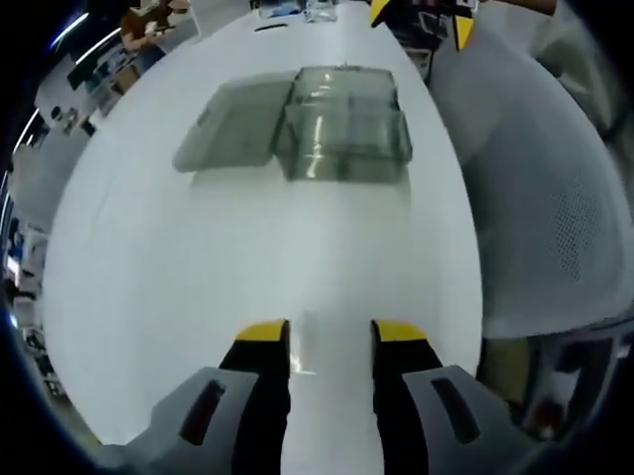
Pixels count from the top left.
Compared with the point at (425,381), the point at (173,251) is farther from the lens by 14 centimetres.
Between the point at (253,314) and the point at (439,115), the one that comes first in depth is the point at (253,314).
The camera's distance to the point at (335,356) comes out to 15 centimetres.
